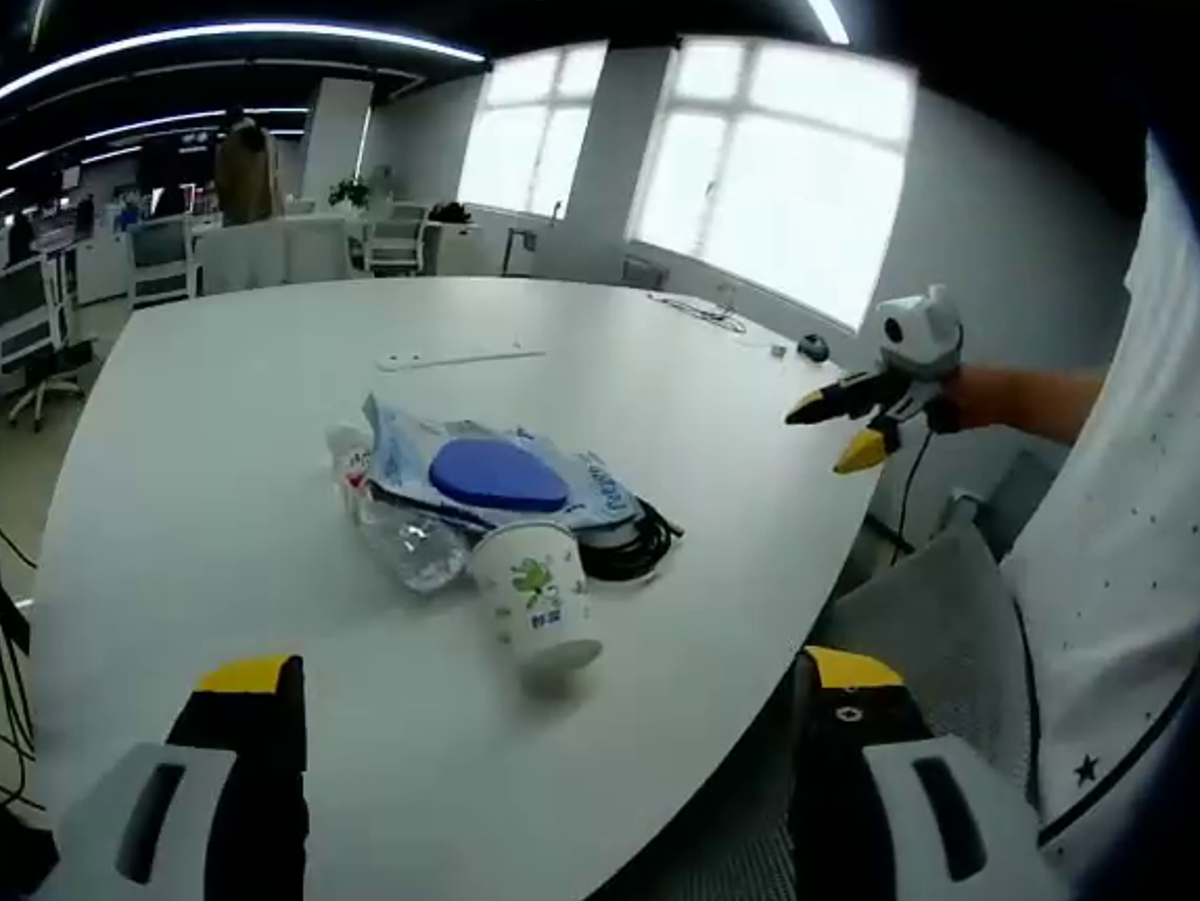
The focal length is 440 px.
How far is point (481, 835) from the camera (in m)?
0.16
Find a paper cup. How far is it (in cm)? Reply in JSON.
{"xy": [525, 563], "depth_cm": 25.1}
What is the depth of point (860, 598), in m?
0.32
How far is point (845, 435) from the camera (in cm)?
80.4
